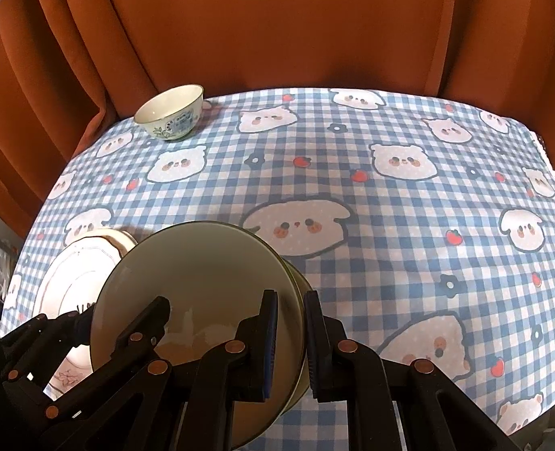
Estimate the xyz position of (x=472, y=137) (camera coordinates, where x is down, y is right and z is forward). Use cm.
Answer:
(-17.1, 36.3, 34.1)

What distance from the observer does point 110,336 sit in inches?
4.39

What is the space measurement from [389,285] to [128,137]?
0.536 m

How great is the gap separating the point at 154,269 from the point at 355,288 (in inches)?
6.87

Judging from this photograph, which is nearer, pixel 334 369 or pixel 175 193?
pixel 334 369

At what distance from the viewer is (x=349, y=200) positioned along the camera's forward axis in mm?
280

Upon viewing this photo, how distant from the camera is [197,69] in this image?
16.12 inches

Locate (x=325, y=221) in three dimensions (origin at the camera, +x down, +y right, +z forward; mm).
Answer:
(-5, 52, 268)

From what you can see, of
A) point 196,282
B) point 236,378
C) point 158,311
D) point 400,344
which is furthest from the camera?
point 400,344

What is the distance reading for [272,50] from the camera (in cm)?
37.7

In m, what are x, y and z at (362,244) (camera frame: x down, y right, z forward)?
(0.019, 0.088, 0.247)

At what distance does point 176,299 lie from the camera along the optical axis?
147 mm

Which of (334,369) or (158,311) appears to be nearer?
(334,369)

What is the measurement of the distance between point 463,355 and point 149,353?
25.7cm

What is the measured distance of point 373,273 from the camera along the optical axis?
0.748 feet

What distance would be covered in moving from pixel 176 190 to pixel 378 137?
0.307 m

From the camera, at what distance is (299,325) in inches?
3.95

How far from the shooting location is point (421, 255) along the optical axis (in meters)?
0.231

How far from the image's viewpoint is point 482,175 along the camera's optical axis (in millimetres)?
289

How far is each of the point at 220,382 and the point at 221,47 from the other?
49.8 cm

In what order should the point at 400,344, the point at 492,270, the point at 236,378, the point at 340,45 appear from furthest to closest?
1. the point at 340,45
2. the point at 492,270
3. the point at 400,344
4. the point at 236,378

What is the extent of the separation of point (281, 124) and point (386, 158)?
0.565ft

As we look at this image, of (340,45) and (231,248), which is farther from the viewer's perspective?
(340,45)
